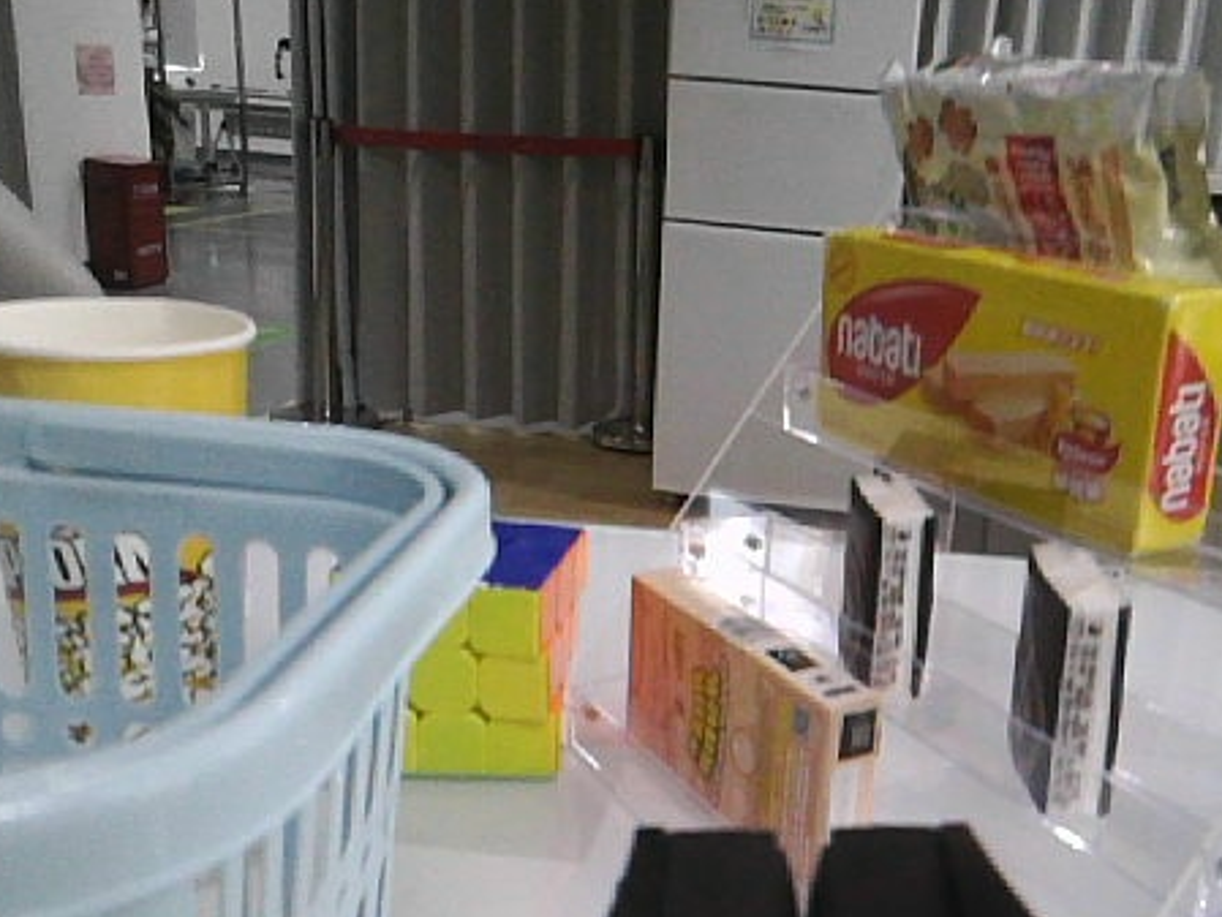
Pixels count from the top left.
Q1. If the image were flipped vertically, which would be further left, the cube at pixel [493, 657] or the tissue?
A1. the cube

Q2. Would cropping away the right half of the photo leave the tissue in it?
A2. no

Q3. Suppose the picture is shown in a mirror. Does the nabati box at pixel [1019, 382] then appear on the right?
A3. no

